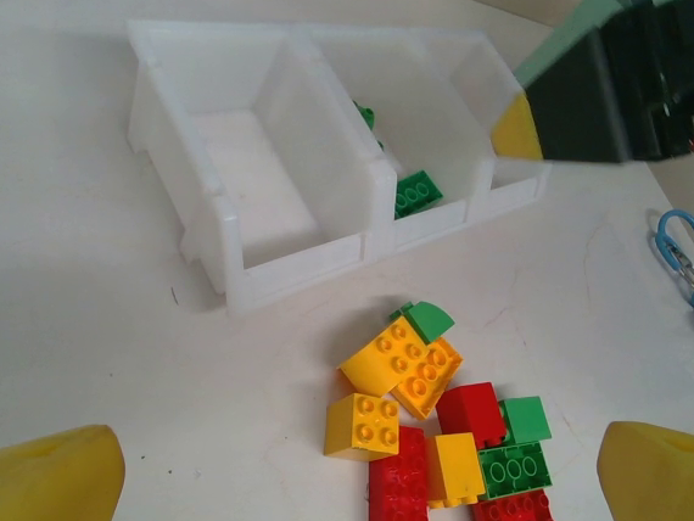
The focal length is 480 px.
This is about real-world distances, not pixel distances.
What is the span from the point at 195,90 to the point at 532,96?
0.233 meters

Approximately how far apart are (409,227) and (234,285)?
0.485 ft

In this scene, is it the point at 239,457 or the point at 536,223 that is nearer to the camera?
the point at 239,457

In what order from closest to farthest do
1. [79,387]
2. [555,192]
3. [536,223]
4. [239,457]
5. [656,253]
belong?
[79,387], [239,457], [536,223], [555,192], [656,253]

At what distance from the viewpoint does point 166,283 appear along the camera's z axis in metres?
0.300

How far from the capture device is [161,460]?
25.5 cm

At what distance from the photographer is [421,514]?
284 millimetres

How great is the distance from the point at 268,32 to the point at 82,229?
0.594 feet

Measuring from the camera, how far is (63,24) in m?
0.353

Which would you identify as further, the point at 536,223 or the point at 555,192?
the point at 555,192

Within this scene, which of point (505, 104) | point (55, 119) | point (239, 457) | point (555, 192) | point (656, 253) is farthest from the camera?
point (656, 253)

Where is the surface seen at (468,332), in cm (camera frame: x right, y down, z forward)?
(10.2, 6.1, 40.0)

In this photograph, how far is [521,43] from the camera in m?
0.721

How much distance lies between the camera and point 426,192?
0.418 metres

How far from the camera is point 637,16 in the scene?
0.197 m

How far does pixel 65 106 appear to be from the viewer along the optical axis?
32.4 centimetres

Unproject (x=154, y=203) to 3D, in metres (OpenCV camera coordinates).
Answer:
(-0.129, -0.038, 0.321)

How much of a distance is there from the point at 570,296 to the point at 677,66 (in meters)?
0.324

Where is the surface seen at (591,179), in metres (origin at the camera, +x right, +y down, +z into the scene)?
(0.320, -0.106, 0.624)

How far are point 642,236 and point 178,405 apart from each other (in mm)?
606

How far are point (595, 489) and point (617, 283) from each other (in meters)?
0.249

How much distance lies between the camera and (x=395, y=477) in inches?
11.47
